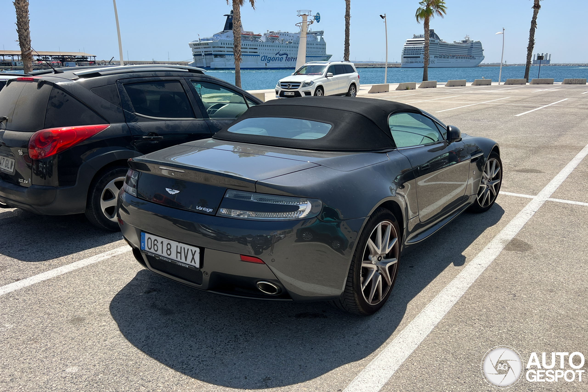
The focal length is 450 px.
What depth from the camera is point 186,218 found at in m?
2.63

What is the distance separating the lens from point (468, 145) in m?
4.55

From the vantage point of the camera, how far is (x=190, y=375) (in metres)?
2.38

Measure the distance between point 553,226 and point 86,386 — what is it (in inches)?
180

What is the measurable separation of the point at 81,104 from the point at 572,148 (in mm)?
9470

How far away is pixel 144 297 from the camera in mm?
3271

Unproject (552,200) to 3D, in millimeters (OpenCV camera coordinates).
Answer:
(3285, 55, 5719)

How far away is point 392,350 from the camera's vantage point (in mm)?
2627

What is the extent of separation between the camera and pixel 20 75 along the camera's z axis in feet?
16.7

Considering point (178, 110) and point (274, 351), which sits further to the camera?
point (178, 110)

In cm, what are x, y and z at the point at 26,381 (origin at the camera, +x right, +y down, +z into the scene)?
(-138, 96, 232)

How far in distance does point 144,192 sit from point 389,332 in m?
1.81

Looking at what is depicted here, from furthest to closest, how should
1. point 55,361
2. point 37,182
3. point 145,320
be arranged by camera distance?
1. point 37,182
2. point 145,320
3. point 55,361

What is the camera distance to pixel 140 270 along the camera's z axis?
12.2ft

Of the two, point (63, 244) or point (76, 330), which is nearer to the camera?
point (76, 330)

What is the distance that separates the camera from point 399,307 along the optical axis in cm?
315

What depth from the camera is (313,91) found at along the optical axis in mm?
20922

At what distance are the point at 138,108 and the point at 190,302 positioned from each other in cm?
246

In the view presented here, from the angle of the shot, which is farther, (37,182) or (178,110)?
(178,110)

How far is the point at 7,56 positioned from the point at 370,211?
93.3 m

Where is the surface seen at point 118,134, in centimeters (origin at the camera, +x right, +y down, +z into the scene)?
(-174, -61, 446)

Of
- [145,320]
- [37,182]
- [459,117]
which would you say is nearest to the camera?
[145,320]

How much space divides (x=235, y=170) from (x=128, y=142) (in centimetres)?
231
